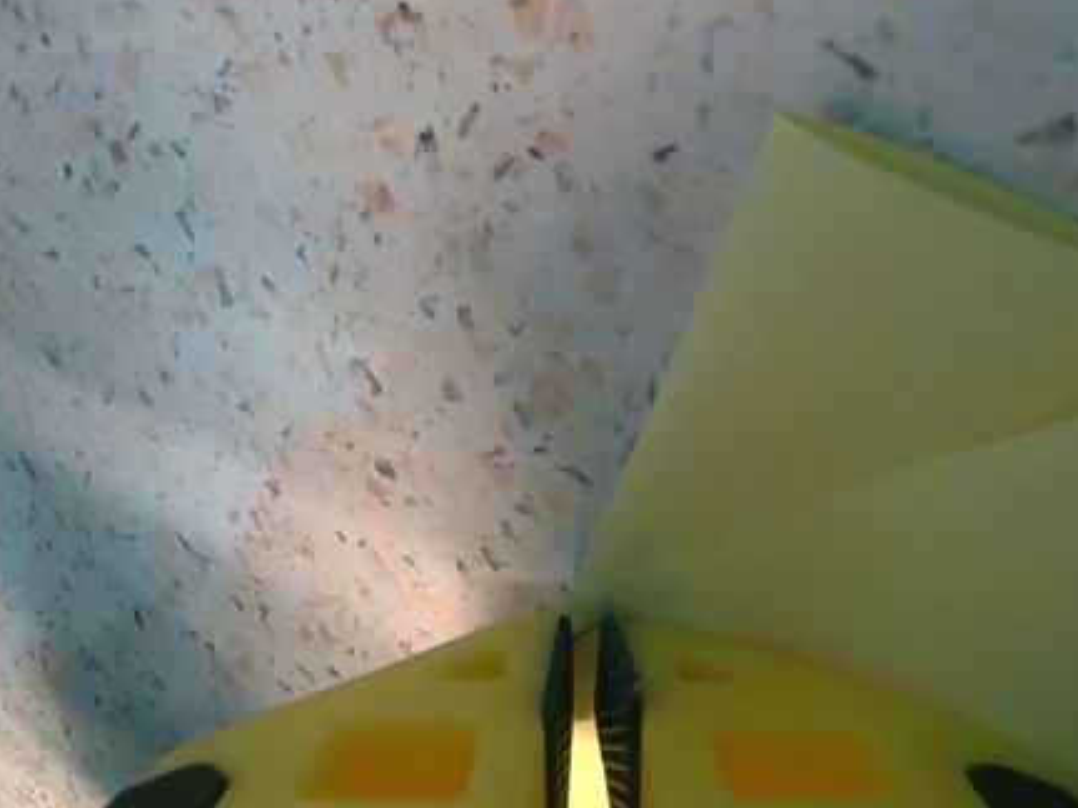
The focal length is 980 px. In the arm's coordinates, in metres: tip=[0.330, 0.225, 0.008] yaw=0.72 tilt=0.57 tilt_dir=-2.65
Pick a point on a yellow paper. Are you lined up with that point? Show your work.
Yellow paper: at (899, 315)
Spot straight below the gripper: (593, 663)
Offset right in the image: about 0.026 m
Offset up in the image: about 0.041 m
Image right, in the arm's axes = (cos(yaw), sin(yaw)) = (cos(0.72), sin(0.72)) = (0.752, 0.659)
Image up, in the arm's axes = (-sin(yaw), cos(yaw)) = (-0.659, 0.752)
Move = offset right * image right + offset up * image up = 0.026 * (0.752, 0.659) + 0.041 * (-0.659, 0.752) = (-0.007, 0.048) m
Target = tip + move = (0.330, 0.225) + (-0.007, 0.048) = (0.323, 0.273) m
Distance to move = sqrt((-0.007)^2 + 0.048^2) = 0.049 m
Lined up (within 0.02 m)? 0.049 >= 0.02, so no
